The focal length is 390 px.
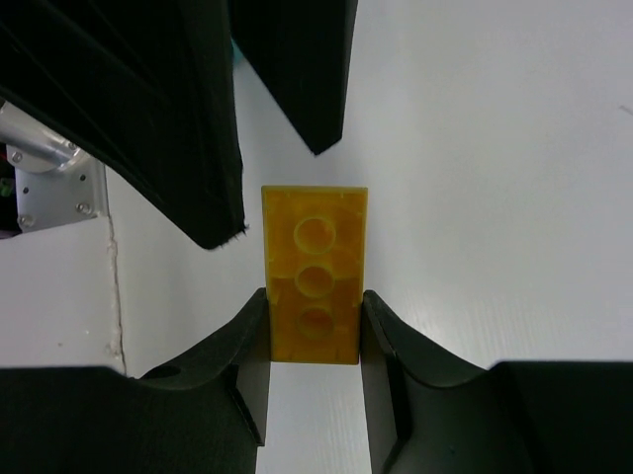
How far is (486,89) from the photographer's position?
335mm

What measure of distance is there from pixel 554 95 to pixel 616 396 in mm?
368

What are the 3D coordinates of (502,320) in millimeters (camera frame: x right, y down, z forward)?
(143, 63, 310)

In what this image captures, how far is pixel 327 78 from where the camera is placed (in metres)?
0.13

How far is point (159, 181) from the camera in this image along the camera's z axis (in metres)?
0.09

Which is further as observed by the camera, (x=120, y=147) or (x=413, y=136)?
(x=413, y=136)

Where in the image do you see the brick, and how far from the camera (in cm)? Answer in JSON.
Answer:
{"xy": [315, 272], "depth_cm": 12.3}

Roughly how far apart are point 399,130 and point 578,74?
0.516ft

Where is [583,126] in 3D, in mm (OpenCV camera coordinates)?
(216, -96, 321)

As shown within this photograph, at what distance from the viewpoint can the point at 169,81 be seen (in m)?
0.07

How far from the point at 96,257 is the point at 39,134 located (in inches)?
4.66

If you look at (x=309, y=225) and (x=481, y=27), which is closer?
(x=309, y=225)

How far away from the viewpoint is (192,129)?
75 millimetres

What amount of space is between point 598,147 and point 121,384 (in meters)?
0.38

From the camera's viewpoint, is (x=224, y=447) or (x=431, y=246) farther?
(x=431, y=246)

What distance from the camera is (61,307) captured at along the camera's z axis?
354 millimetres

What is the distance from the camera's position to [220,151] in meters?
0.08

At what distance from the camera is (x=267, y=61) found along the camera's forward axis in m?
0.14
